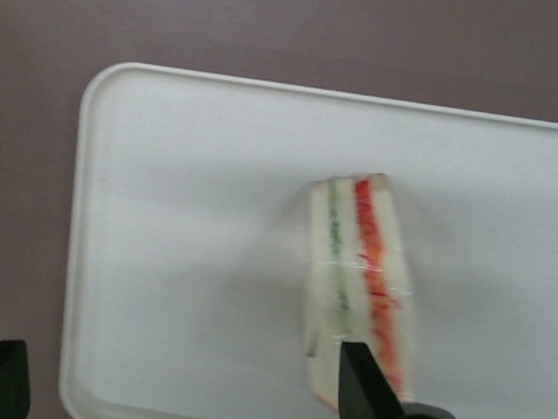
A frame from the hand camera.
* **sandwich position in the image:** 360,281
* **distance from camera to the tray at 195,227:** 35.5 cm.
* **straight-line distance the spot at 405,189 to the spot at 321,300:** 9.7 cm.
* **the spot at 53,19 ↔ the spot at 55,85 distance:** 4.2 cm.
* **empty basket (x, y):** No empty basket in this image.
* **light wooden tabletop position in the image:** Can't see any light wooden tabletop.
